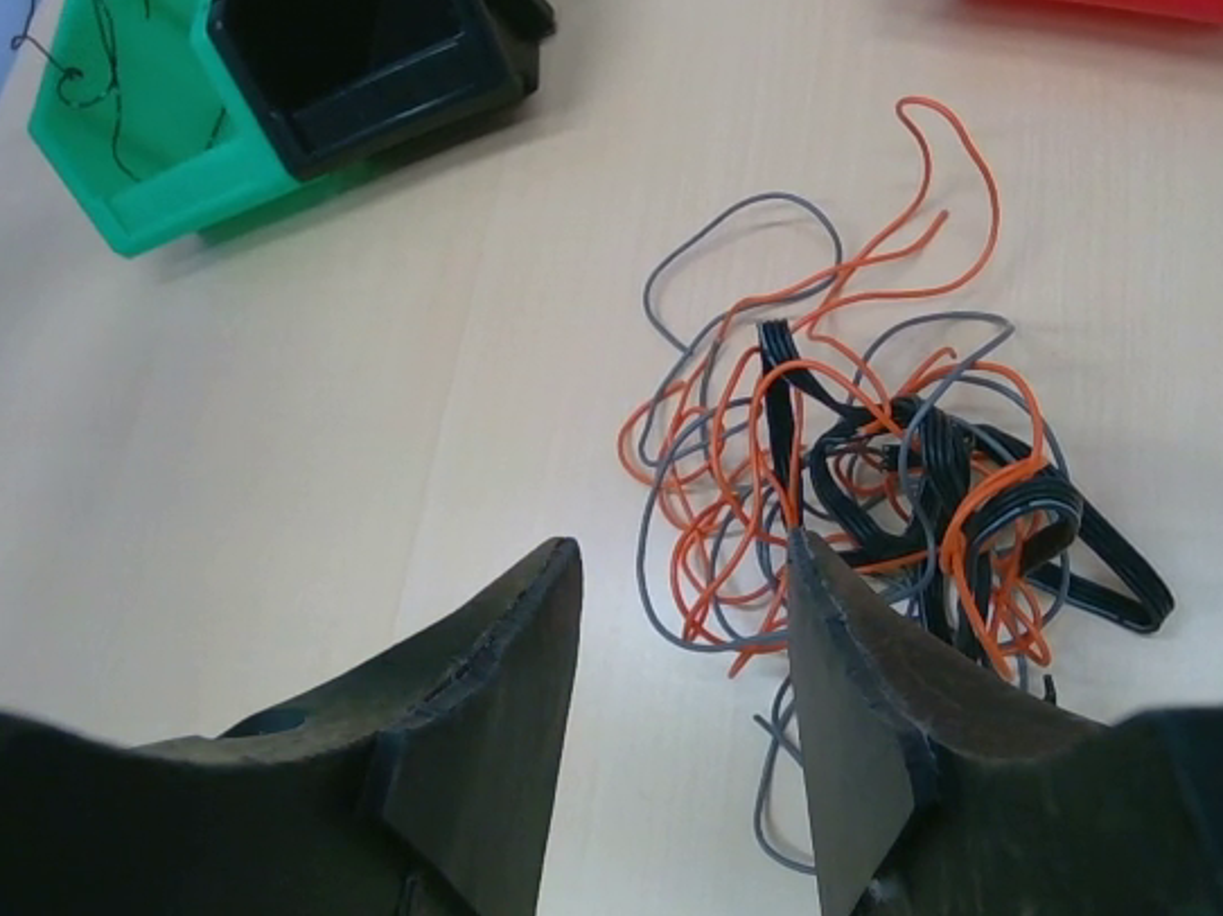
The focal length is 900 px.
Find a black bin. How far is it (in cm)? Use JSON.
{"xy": [380, 16], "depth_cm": 44.6}
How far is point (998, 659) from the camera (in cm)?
19.7
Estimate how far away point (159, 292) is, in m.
0.46
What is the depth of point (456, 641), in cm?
9.6
